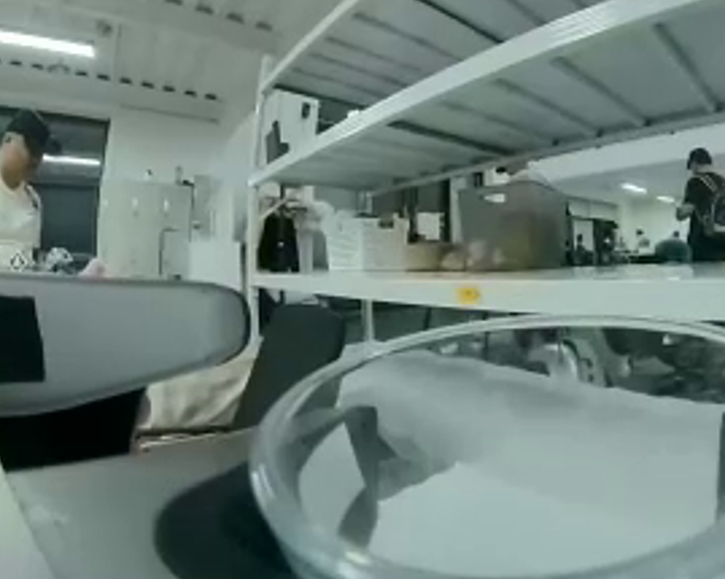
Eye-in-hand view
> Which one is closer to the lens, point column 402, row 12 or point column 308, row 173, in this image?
point column 402, row 12
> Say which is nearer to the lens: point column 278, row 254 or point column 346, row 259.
point column 346, row 259
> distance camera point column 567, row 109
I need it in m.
0.82 m
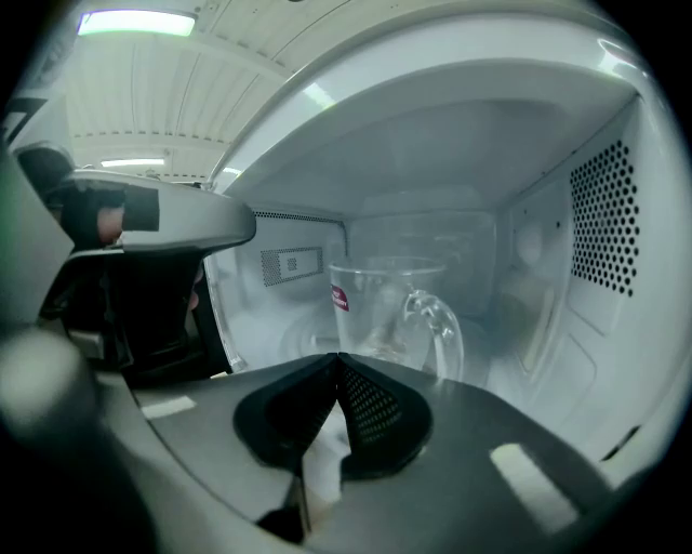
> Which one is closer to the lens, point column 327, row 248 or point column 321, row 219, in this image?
point column 321, row 219
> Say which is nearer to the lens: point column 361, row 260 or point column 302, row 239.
point column 302, row 239
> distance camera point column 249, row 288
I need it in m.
0.20 m
